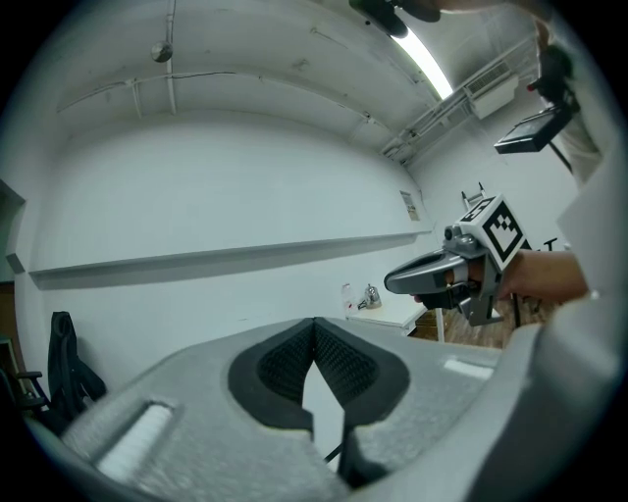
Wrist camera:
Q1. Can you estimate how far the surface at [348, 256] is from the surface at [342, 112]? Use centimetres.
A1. 191.0 centimetres

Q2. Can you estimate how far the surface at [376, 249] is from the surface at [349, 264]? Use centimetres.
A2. 50.5 centimetres

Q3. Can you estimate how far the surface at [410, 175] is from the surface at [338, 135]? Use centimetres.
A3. 213.1 centimetres

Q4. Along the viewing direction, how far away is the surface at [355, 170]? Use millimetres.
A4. 1820 millimetres

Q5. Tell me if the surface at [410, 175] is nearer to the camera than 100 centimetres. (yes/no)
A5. no

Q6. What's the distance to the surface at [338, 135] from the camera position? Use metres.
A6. 1.925 metres

